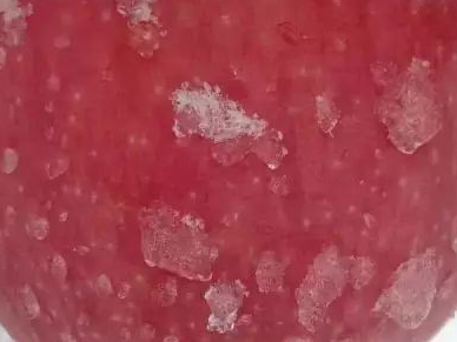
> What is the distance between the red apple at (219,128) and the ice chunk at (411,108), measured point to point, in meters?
0.030 m
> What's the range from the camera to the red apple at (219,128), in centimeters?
23.0 cm
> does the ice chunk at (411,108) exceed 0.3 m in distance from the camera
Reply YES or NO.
NO
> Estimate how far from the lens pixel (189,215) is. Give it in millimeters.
232 mm
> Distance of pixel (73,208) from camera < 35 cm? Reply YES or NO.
YES
